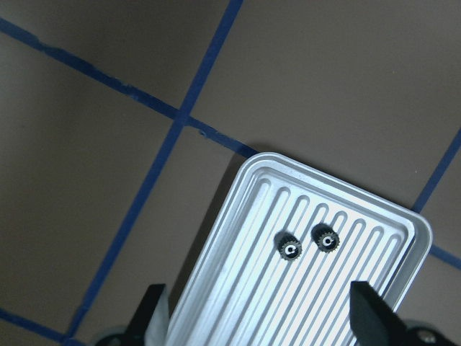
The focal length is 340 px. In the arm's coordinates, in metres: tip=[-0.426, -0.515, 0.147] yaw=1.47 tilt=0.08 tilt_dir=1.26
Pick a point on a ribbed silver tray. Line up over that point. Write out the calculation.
Ribbed silver tray: at (245, 295)
Spot straight below the gripper: (232, 215)
Error right in the picture ≈ 0.012 m
Error up in the picture ≈ -0.079 m
Picture right, in the arm's axes = (cos(yaw), sin(yaw)) = (cos(1.47), sin(1.47)) = (0.101, 0.995)
Picture up, in the arm's axes = (-sin(yaw), cos(yaw)) = (-0.995, 0.101)
Move = error right × picture right + error up × picture up = 0.012 × (0.101, 0.995) + (-0.079) × (-0.995, 0.101) = (0.080, 0.004) m
Target = tip + move = (-0.426, -0.515) + (0.080, 0.004) = (-0.346, -0.511) m
Distance to move = √(0.080² + 0.004²) = 0.080 m
Lined up already (within 0.02 m)? 0.080 ≥ 0.02, so no
